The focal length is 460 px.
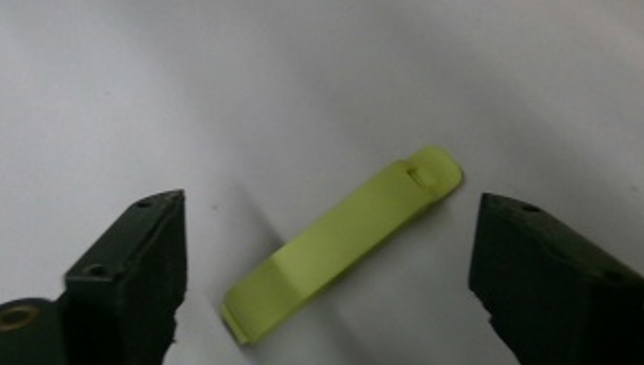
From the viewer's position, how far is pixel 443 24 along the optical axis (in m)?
0.14

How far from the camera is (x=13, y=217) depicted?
125 millimetres

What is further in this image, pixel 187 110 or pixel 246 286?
pixel 187 110

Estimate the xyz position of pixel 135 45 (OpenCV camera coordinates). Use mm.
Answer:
(-59, -44, 141)

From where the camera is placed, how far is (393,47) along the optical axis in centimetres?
13.4

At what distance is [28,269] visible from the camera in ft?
0.39

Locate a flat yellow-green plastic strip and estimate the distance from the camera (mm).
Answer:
[345, 244], 107 mm

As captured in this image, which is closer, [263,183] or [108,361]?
[108,361]

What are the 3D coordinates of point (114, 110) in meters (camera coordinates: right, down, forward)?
(-0.063, -0.022, 0.134)

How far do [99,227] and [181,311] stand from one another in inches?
1.35

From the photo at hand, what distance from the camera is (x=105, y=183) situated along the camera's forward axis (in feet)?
0.41

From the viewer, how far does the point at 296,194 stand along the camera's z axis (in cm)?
12.2

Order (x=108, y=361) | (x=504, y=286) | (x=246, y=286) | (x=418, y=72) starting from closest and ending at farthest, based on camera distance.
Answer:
1. (x=108, y=361)
2. (x=504, y=286)
3. (x=246, y=286)
4. (x=418, y=72)

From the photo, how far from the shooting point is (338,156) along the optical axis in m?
0.12

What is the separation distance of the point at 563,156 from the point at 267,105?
7.9 cm

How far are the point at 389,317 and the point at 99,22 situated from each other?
0.420ft

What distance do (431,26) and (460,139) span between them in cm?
3.6

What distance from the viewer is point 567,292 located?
0.07 m
